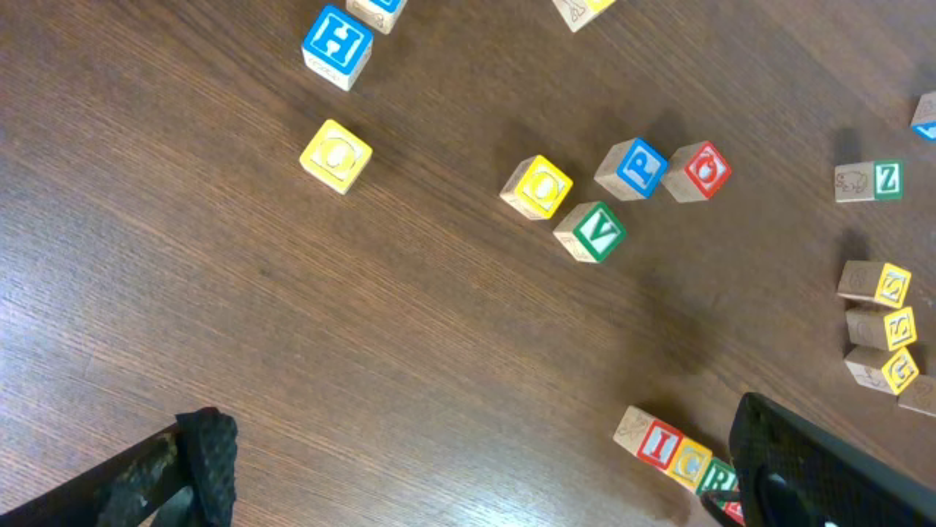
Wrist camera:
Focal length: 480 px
1. Relative to my gripper, is the cube at column 340, row 41 on the left or the right?
left
2. Where is the cube at column 340, row 41 vertically relative to where my hand is pointing, in the wrist camera image (metres)?
0.068 meters up
3. Give me the depth of the cube at column 340, row 41. I need it in metres.
0.266 meters
